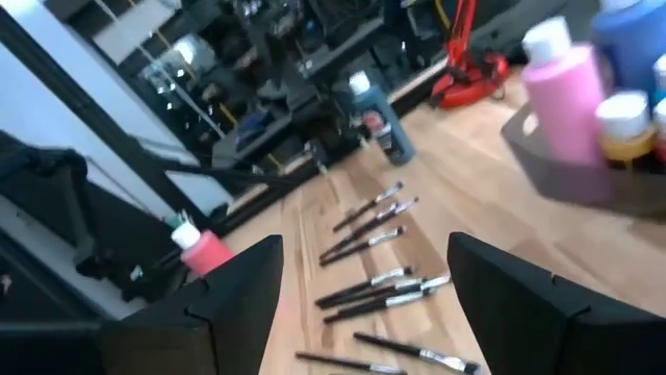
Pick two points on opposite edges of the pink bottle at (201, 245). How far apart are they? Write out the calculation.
Real size ≈ 4.9 cm
Edges: (184, 262), (213, 234)
Apparent size = √((213 - 184)² + (262 - 234)²) = 40 px
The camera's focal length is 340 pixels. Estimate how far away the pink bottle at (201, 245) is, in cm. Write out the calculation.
Depth = focal length × real size / apparent size = 340 × 4.9 / 40 = 41.7 cm
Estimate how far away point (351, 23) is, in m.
1.20
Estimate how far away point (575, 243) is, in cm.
29.4
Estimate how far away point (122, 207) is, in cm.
251.3
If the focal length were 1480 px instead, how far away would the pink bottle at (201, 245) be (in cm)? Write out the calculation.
Depth = focal length × real size / apparent size = 1480 × 4.9 / 40 = 181.3 cm
